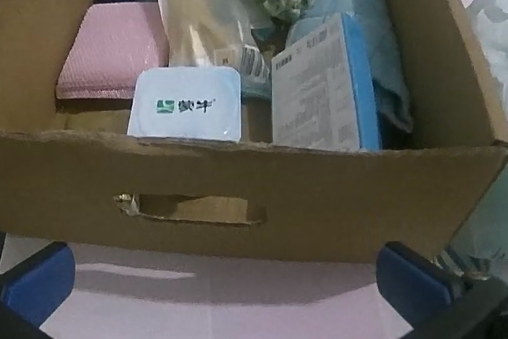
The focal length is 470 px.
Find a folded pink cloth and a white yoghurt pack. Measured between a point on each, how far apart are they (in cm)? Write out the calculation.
Folded pink cloth: pixel (115, 55), depth ≈ 33.9 cm
White yoghurt pack: pixel (187, 105), depth ≈ 26.4 cm
Offset across the image ≈ 7.5 cm
Depth offset = 33.9 − 26.4 = 7.5 cm
Distance = √(offset across the image² + depth offset²) = √(7.5² + 7.5²) = 10.6 cm
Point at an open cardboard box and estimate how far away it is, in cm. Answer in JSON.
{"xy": [222, 187], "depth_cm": 20.6}
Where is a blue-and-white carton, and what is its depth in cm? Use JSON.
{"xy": [328, 86], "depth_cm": 27.1}
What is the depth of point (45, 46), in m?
0.324
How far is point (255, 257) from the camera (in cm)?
27.1
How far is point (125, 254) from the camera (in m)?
0.277
